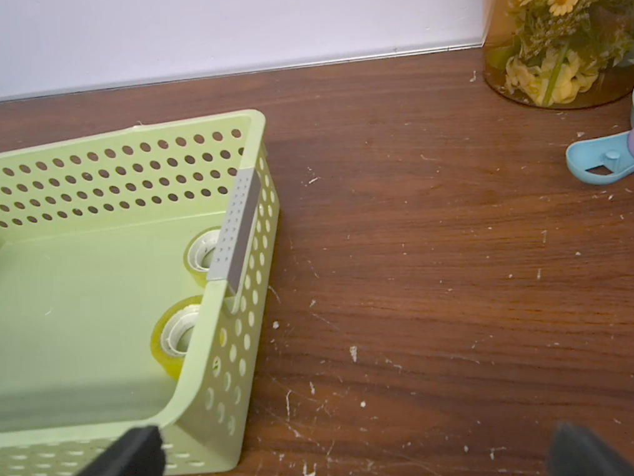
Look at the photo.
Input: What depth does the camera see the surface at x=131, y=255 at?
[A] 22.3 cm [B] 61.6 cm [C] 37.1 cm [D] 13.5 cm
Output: C
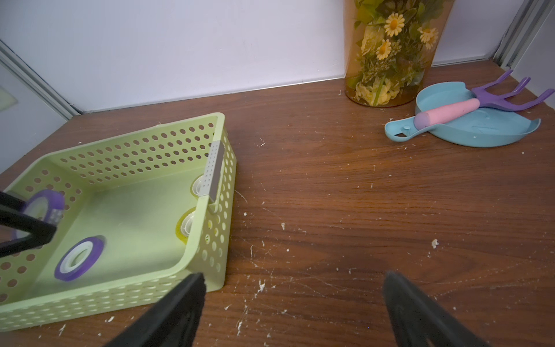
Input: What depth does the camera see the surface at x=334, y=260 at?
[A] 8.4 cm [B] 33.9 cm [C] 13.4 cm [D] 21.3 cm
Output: D
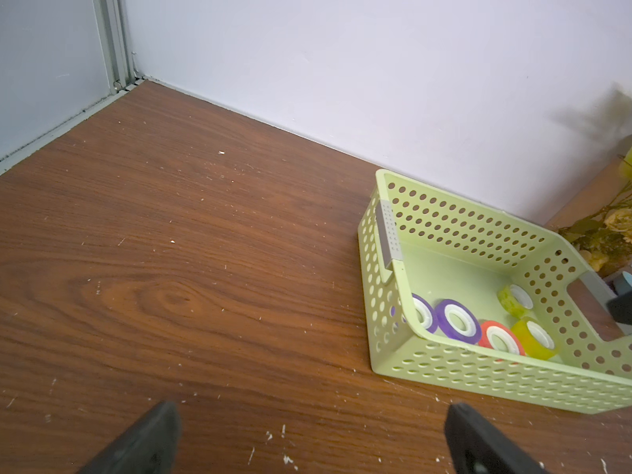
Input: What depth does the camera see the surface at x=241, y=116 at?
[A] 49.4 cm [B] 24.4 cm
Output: A
